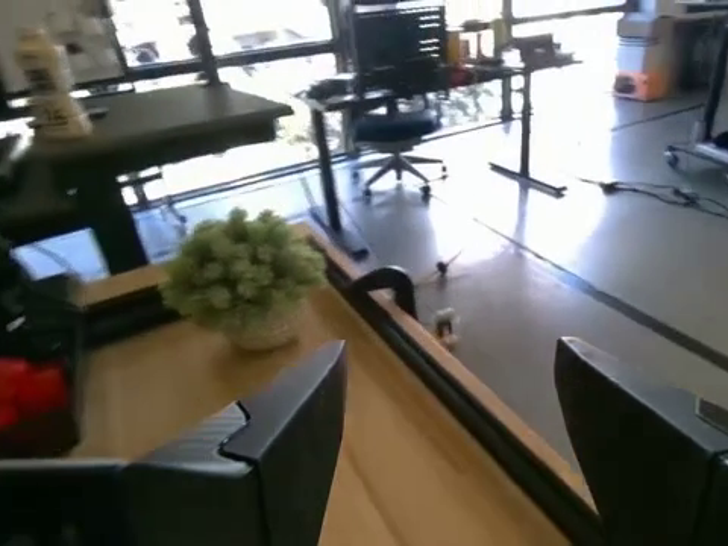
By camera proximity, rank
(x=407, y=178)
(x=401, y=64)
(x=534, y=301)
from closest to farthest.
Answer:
(x=534, y=301)
(x=401, y=64)
(x=407, y=178)

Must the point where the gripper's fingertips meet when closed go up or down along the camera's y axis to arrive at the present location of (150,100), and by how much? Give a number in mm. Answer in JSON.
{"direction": "up", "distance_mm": 413}

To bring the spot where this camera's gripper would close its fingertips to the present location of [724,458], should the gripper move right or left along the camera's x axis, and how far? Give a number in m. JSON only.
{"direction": "right", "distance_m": 0.022}

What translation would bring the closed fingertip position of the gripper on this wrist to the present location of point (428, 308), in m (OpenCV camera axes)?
(0.259, 0.133, 1.982)

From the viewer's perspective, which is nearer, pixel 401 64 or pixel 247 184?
pixel 401 64

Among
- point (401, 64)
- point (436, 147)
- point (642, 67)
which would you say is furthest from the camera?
point (642, 67)

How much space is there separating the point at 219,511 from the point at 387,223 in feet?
9.418

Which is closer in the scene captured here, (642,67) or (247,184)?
(247,184)

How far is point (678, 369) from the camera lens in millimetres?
1591

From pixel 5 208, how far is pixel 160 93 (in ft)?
1.670

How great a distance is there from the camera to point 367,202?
3207 millimetres

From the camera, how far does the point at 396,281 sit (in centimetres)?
58.4

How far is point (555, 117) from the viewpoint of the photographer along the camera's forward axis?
14.293 ft

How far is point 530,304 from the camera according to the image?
2.035 metres

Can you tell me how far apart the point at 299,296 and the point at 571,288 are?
1.874 m

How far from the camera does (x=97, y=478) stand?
1.45 inches

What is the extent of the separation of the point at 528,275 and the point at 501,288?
0.171m

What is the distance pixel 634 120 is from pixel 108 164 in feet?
14.694

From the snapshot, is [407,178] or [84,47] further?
[407,178]

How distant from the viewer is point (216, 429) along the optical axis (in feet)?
0.223

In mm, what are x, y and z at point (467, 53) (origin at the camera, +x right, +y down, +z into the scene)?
(550, -1154, 2543)

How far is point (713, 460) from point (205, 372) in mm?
518

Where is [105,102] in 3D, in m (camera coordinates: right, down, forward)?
(-0.594, -0.395, 1.190)

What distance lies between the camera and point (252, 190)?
11.662ft

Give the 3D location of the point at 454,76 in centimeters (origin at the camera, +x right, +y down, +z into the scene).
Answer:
(44.0, -95.2, 235.0)

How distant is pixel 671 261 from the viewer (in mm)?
2177

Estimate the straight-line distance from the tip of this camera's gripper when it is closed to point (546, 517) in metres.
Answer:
0.288
